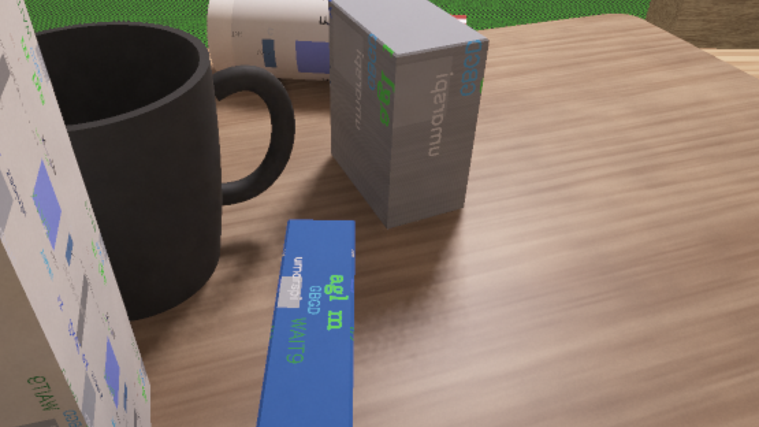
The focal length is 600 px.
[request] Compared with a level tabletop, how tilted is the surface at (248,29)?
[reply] 67 deg
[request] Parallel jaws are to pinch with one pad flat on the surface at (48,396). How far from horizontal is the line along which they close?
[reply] 0 deg
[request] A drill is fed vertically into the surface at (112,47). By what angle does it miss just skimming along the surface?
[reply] 0 deg
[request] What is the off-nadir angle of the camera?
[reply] 51 deg
